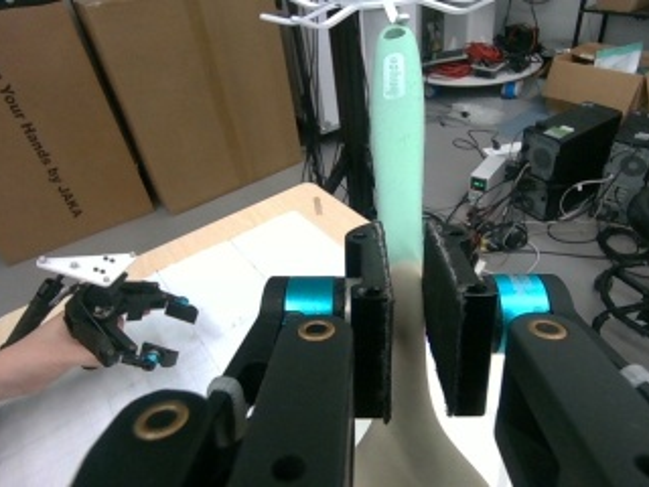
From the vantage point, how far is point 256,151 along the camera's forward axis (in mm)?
2296

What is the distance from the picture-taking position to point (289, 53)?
2281mm

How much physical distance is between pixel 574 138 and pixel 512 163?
37.5cm

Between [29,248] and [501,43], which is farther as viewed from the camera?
[501,43]

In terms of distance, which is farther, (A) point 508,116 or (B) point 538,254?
(A) point 508,116

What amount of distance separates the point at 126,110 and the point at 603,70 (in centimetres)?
223.0

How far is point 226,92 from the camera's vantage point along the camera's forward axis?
206.3 centimetres

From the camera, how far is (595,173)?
1633 millimetres

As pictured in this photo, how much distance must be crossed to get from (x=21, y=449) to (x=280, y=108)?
6.432 feet

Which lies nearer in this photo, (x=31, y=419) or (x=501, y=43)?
(x=31, y=419)

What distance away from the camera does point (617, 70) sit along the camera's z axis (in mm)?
2027

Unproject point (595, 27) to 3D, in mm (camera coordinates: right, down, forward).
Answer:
(1822, -1456, 2812)

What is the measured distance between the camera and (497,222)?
5.561 feet

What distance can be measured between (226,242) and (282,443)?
758 mm

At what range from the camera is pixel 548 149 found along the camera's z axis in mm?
1525

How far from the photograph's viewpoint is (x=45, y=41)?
170.5 centimetres

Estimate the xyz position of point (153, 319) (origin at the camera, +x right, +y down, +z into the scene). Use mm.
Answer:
(-247, 110, 659)

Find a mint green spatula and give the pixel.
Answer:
(396, 143)
